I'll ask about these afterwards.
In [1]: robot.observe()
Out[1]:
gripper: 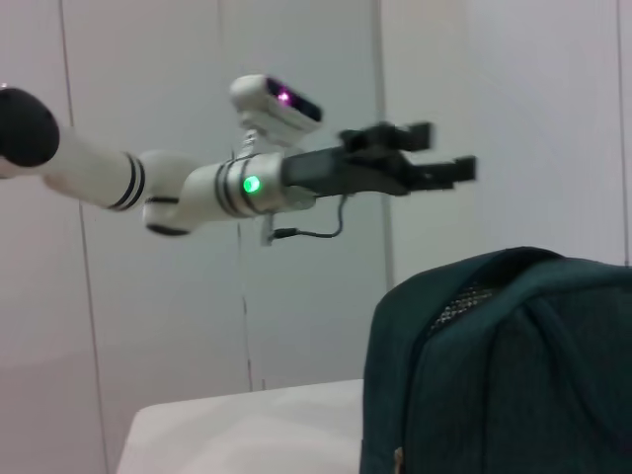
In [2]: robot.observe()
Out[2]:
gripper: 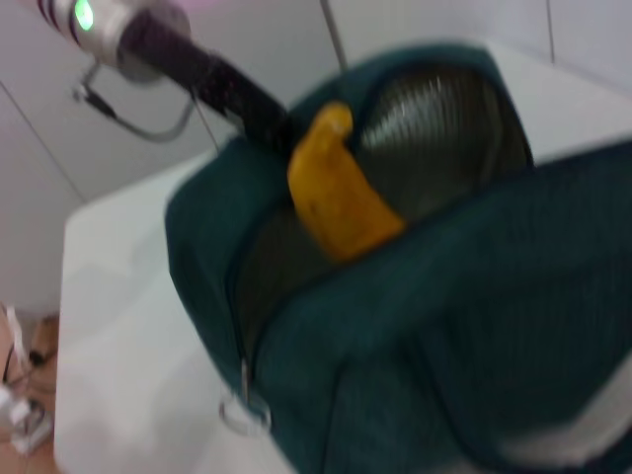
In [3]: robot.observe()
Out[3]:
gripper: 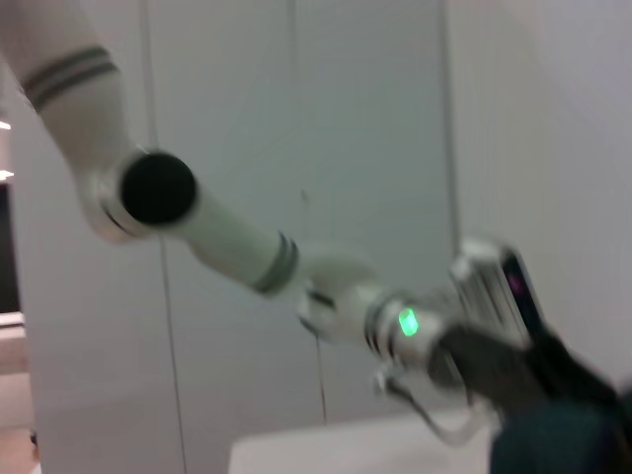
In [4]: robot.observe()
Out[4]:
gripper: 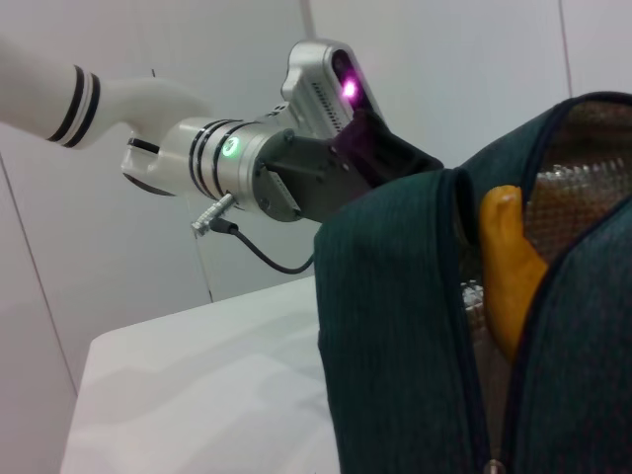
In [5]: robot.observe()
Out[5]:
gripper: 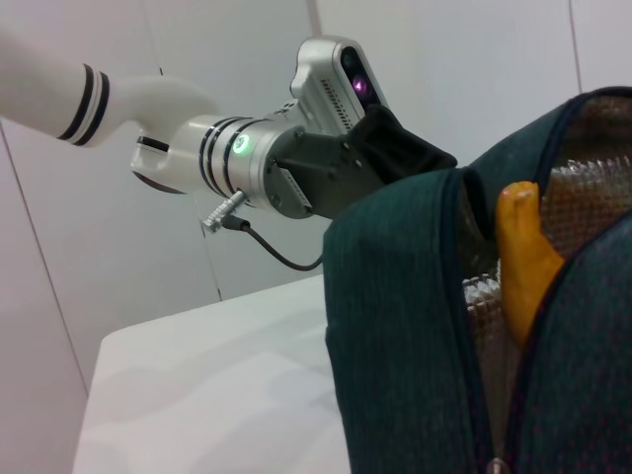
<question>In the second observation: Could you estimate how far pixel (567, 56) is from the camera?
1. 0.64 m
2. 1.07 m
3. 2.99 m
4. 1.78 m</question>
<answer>1. 0.64 m</answer>
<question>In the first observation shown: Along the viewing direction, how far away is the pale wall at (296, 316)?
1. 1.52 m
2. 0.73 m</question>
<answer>1. 1.52 m</answer>
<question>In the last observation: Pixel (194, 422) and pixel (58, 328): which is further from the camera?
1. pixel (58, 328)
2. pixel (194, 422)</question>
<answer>1. pixel (58, 328)</answer>
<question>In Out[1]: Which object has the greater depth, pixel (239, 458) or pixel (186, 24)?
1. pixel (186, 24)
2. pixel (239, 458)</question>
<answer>1. pixel (186, 24)</answer>
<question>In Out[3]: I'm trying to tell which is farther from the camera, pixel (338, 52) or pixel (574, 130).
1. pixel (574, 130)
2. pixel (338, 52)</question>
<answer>2. pixel (338, 52)</answer>
